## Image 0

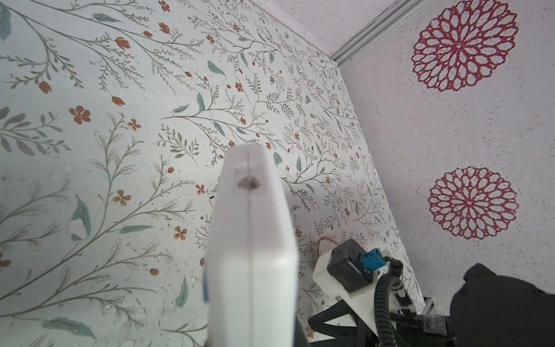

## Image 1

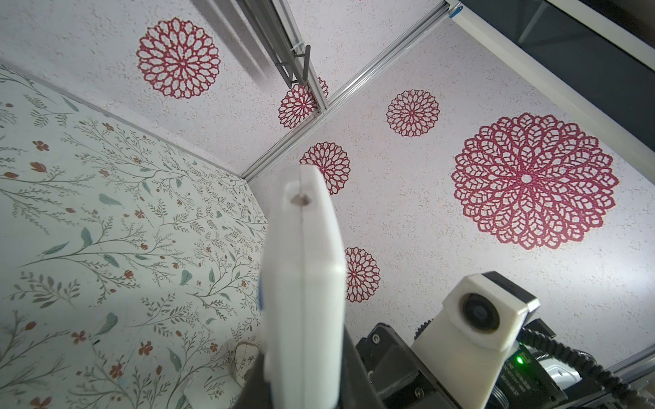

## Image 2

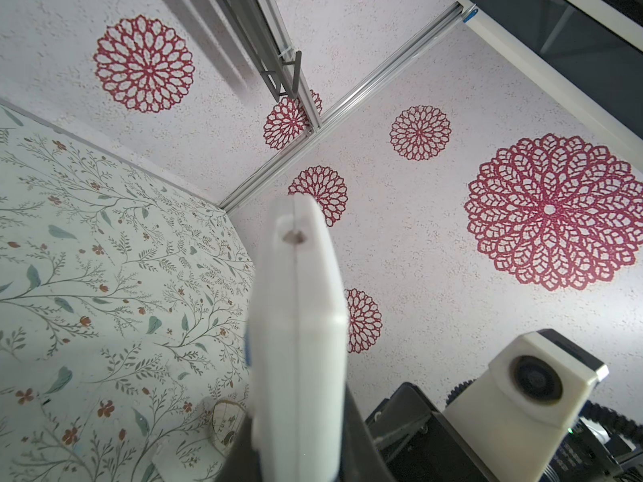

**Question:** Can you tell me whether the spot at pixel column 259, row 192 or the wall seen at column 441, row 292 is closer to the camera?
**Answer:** the wall seen at column 441, row 292

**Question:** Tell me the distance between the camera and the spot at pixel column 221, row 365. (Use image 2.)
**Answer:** 0.449 m

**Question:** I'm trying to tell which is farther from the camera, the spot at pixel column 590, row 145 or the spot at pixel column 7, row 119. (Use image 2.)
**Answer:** the spot at pixel column 590, row 145

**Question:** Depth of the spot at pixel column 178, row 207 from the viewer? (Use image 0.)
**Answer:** 0.248 m

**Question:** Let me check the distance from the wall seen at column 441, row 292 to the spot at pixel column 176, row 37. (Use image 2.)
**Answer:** 0.808 m

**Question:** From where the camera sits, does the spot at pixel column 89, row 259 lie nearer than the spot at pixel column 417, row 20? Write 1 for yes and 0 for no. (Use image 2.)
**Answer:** 1

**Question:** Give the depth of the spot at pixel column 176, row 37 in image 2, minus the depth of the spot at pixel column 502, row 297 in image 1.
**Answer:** 0.334 m

